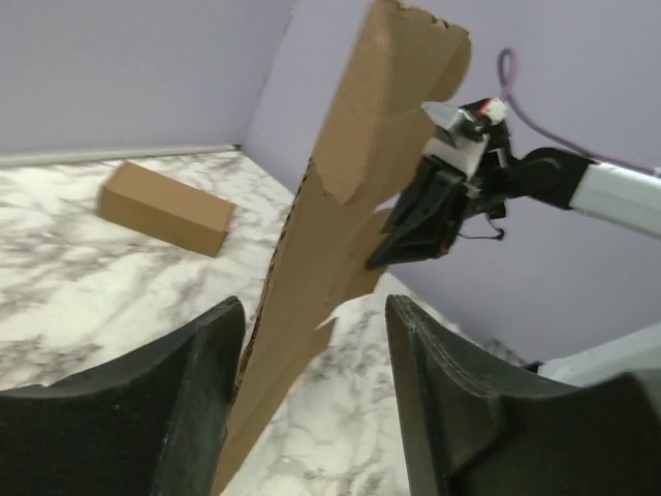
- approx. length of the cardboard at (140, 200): 0.178 meters
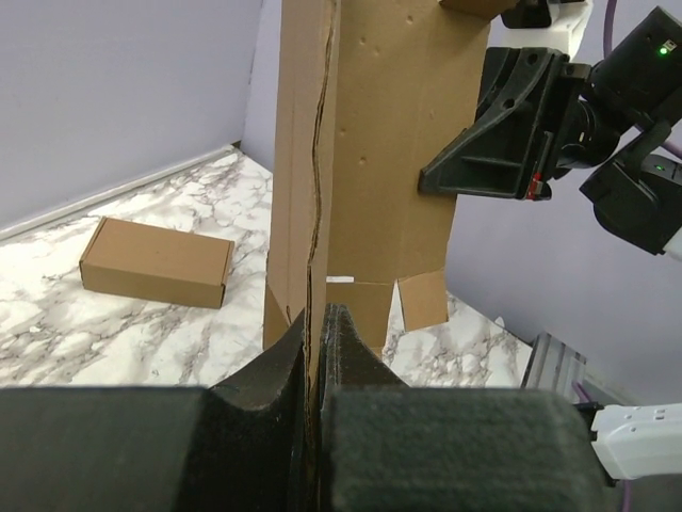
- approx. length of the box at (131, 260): 0.184 meters
